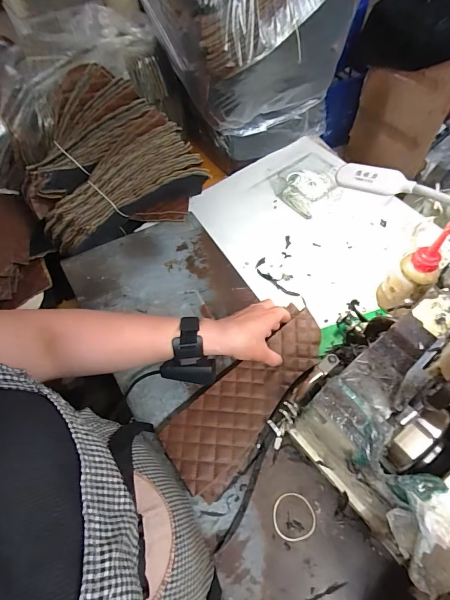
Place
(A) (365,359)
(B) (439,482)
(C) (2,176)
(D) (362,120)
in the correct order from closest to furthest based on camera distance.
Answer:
(B) (439,482), (A) (365,359), (C) (2,176), (D) (362,120)

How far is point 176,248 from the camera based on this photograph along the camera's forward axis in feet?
2.050

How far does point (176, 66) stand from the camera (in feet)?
2.053

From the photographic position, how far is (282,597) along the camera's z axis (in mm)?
384

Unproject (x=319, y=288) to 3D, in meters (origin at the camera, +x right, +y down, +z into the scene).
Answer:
(0.157, -0.019, 0.585)

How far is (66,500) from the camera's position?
0.683ft

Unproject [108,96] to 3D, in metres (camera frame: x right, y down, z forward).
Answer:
(-0.191, -0.334, 0.579)

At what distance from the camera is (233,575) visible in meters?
0.396

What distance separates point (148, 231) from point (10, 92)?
36.9cm

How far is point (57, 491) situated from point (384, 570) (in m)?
0.382

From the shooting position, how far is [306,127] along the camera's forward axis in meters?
0.749

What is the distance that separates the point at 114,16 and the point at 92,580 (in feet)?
2.815

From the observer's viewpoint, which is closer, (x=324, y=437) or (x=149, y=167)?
(x=324, y=437)

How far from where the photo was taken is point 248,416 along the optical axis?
1.508 ft

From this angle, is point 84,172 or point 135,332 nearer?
point 135,332

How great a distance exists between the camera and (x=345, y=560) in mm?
399

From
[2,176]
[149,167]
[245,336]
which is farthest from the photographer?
[2,176]

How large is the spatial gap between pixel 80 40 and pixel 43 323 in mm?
643

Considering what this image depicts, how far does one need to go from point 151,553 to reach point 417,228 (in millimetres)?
630

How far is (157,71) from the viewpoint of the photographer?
0.661 meters

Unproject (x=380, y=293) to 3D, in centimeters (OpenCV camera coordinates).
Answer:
(24.8, -1.1, 56.3)

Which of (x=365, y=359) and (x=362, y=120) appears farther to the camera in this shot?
(x=362, y=120)

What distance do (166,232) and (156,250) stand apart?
0.043 metres
